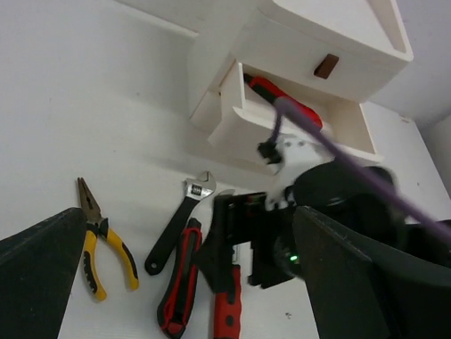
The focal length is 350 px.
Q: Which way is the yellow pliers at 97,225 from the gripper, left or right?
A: To grasp the yellow pliers at 97,225, the jaws have to slide left.
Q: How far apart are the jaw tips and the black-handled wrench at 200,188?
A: The distance separating the black-handled wrench at 200,188 from the fingertips is 38.0 centimeters.
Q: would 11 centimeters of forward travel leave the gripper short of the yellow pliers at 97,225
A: Yes
